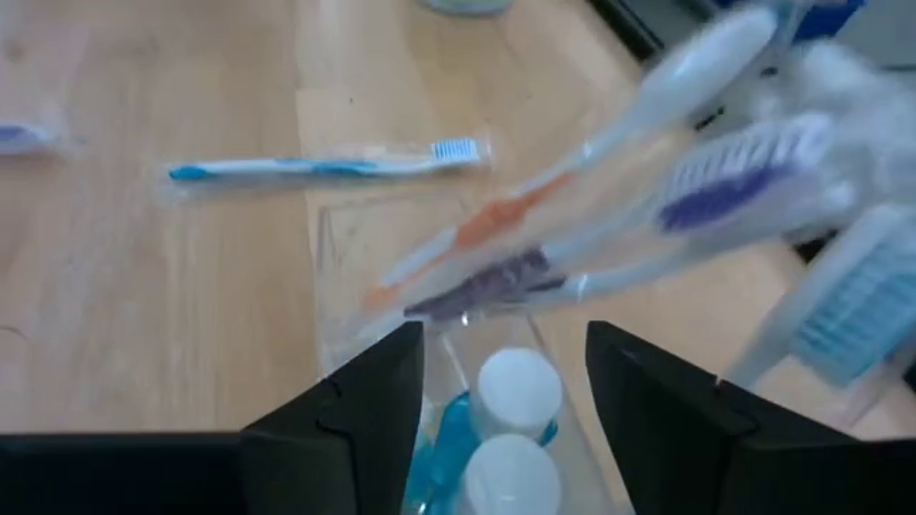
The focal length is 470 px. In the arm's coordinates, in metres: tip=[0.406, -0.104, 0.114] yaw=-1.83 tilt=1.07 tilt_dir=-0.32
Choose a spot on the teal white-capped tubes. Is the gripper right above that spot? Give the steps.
Teal white-capped tubes: pixel (494, 421)
Going straight down, the gripper lands at: (493, 373)
Offset right in the picture: about 0.000 m
Offset up in the picture: about -0.012 m
Picture right, in the arm's axes = (cos(yaw), sin(yaw)) = (cos(-1.83), sin(-1.83)) = (-0.256, -0.967)
Picture up, in the arm's axes = (-sin(yaw), cos(yaw)) = (0.967, -0.256)
Move = offset right * picture right + offset up * picture up = 0.000 * (-0.256, -0.967) + (-0.012) * (0.967, -0.256) = (-0.012, 0.003) m
Goal = tip + move = (0.406, -0.104) + (-0.012, 0.003) = (0.394, -0.101) m
Length of the move = sqrt((-0.012)^2 + 0.003^2) = 0.012 m
Lined up (within 0.02 m)? 0.012 < 0.02, so yes
